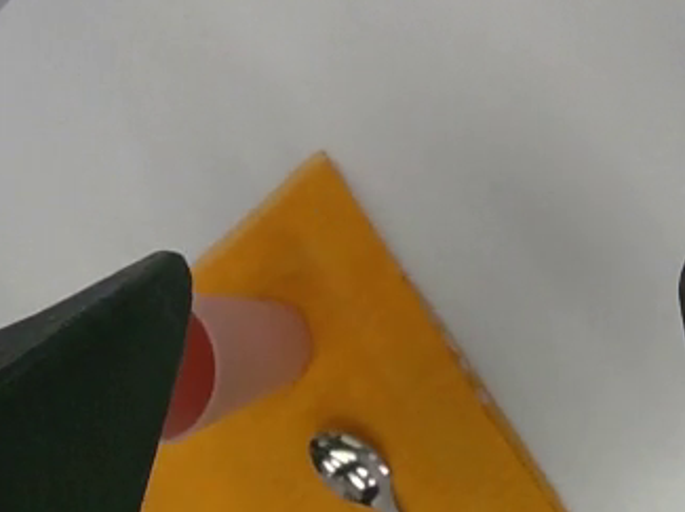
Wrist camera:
What distance lies between the spoon and the tips of the gripper in cm? Round it. Digits only.

44

